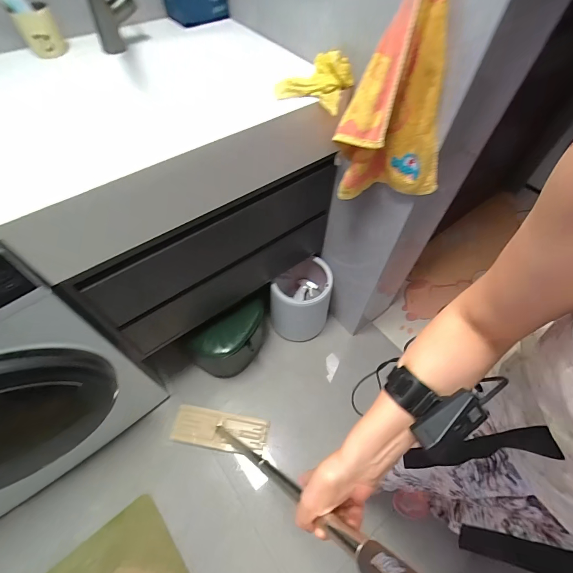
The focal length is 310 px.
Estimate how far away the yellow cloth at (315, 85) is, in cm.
66.0
